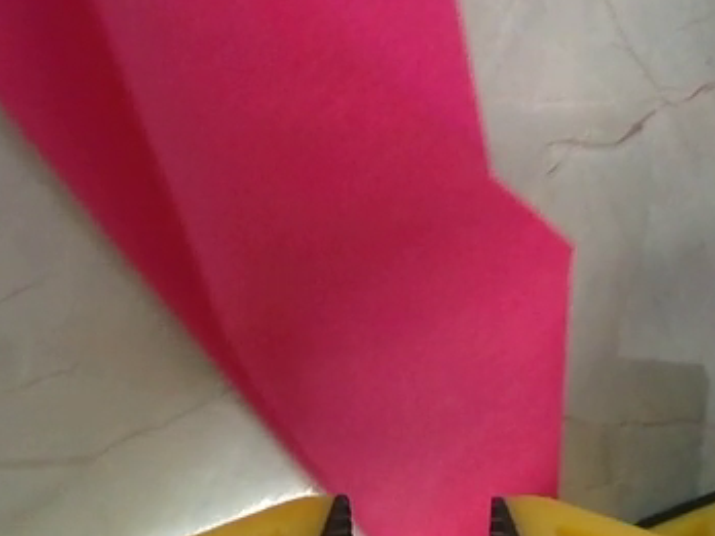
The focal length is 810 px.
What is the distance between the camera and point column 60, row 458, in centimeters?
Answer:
~10 centimeters
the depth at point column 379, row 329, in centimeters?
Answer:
~13 centimeters
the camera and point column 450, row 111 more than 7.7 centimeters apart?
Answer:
yes
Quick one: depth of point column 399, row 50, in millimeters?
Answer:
~123 millimeters
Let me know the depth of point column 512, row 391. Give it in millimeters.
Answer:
~141 millimeters
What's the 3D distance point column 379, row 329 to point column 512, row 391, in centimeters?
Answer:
~3 centimeters
